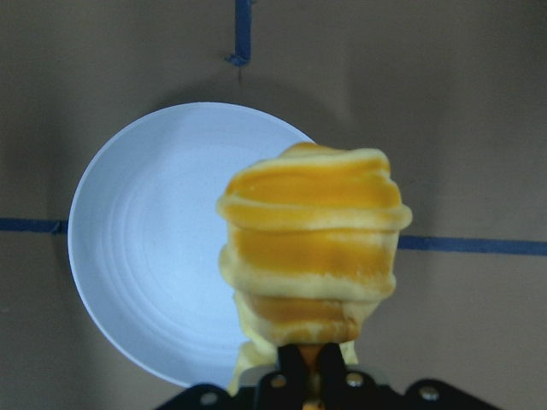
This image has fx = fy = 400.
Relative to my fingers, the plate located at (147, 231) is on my left.
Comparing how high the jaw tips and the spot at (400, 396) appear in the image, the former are higher.
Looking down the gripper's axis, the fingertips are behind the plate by 128 mm.
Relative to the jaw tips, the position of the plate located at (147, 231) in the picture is higher.
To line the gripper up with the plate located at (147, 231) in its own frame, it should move 104 mm to the left and 25 mm up.
